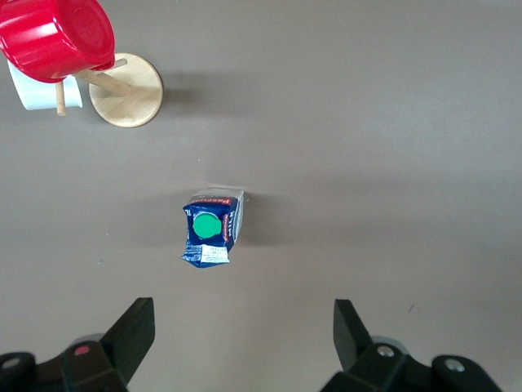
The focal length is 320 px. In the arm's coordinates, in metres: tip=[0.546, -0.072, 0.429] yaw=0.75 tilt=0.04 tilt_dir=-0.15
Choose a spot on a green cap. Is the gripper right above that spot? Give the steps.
Green cap: at (207, 224)
Where the gripper would land: (252, 204)
Error right in the image ~ -0.055 m
Error up in the image ~ 0.003 m
Image right, in the arm's axes = (cos(yaw), sin(yaw)) = (cos(0.75), sin(0.75)) = (0.732, 0.682)
Image up, in the arm's axes = (-sin(yaw), cos(yaw)) = (-0.682, 0.732)
Move = error right * image right + error up * image up = -0.055 * (0.732, 0.682) + 0.003 * (-0.682, 0.732) = (-0.042, -0.035) m
Goal = tip + move = (0.546, -0.072) + (-0.042, -0.035) = (0.504, -0.107) m
Distance to move = sqrt((-0.042)**2 + (-0.035)**2) = 0.055 m
Lined up (within 0.02 m)? 0.055 >= 0.02, so no
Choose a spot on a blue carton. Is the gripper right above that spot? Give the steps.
Blue carton: at (214, 210)
Where the gripper would land: (252, 204)
Error right in the image ~ -0.047 m
Error up in the image ~ 0.019 m
Image right, in the arm's axes = (cos(yaw), sin(yaw)) = (cos(0.75), sin(0.75)) = (0.732, 0.682)
Image up, in the arm's axes = (-sin(yaw), cos(yaw)) = (-0.682, 0.732)
Move = error right * image right + error up * image up = -0.047 * (0.732, 0.682) + 0.019 * (-0.682, 0.732) = (-0.047, -0.018) m
Goal = tip + move = (0.546, -0.072) + (-0.047, -0.018) = (0.499, -0.090) m
Distance to move = sqrt((-0.047)**2 + (-0.018)**2) = 0.050 m
Lined up (within 0.02 m)? 0.050 >= 0.02, so no
